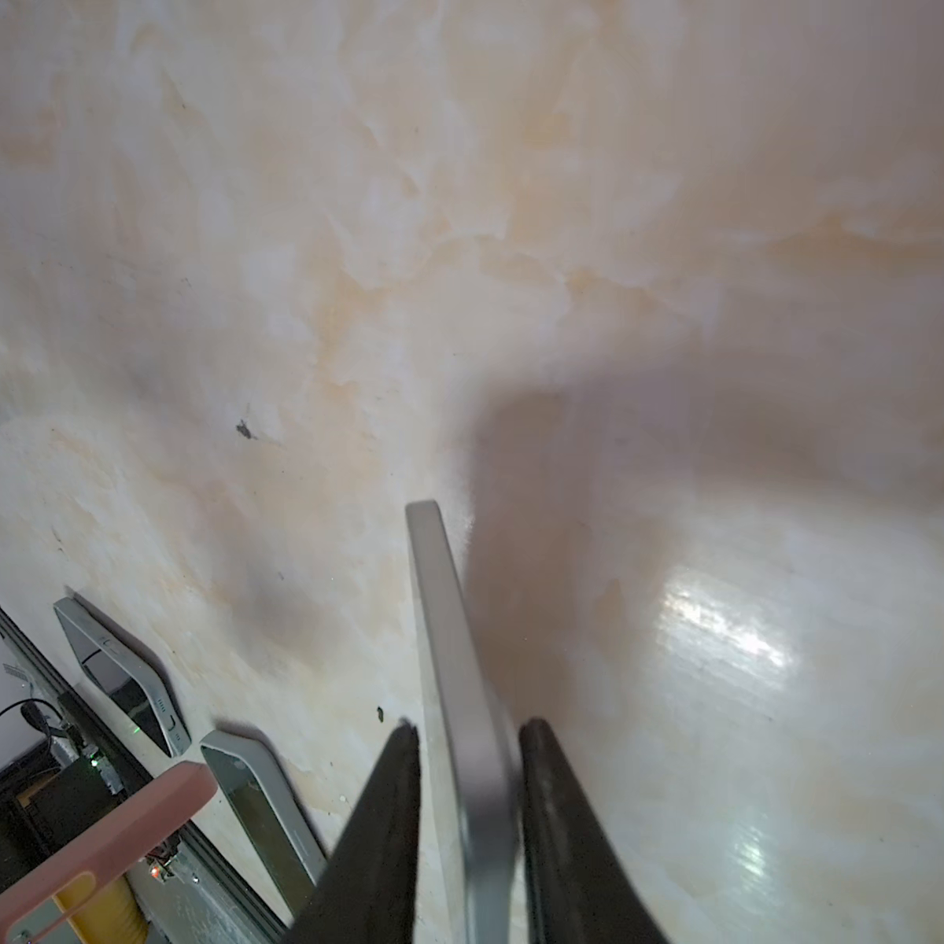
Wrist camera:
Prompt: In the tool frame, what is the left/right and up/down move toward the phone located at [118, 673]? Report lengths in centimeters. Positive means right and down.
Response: -25.7, 21.6

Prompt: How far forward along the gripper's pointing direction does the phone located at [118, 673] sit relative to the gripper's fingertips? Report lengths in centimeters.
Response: 21.2

